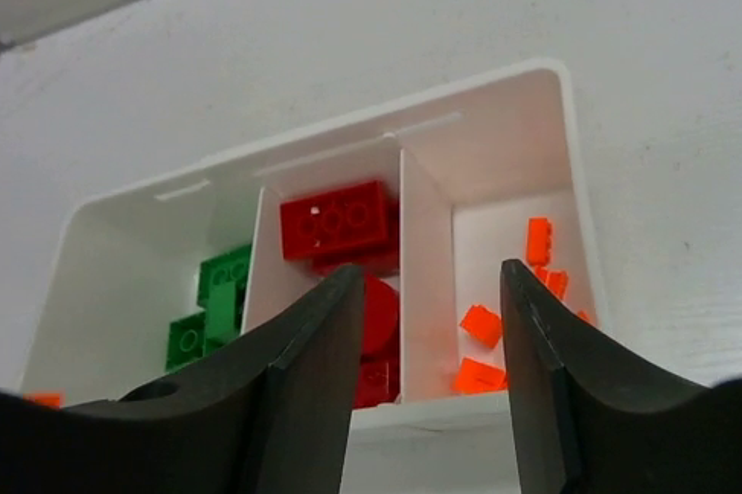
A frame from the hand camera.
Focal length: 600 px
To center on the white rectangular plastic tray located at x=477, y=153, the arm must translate right.
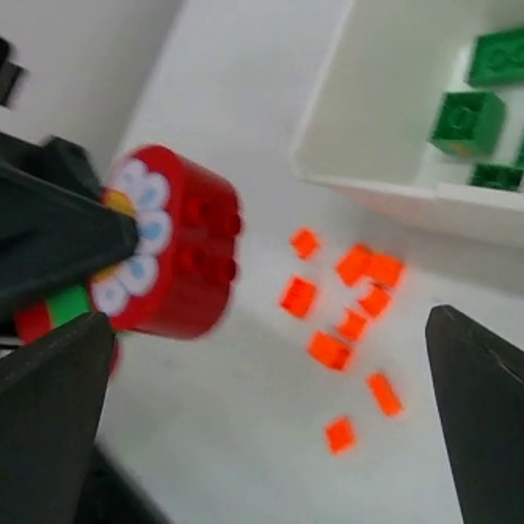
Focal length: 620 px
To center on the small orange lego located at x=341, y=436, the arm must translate right.
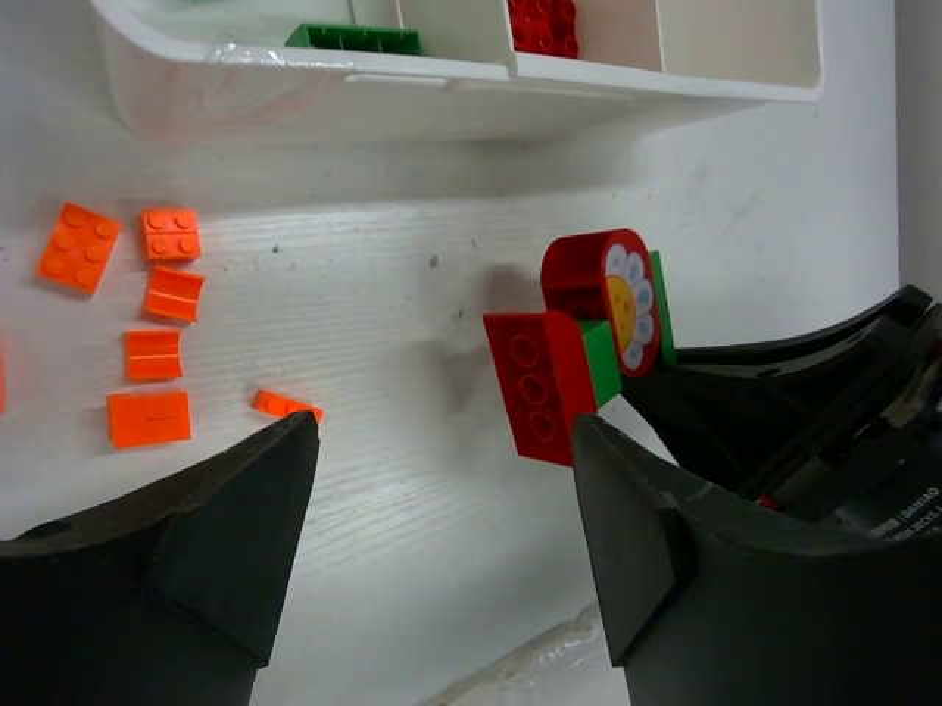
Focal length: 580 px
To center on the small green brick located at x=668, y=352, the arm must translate right.
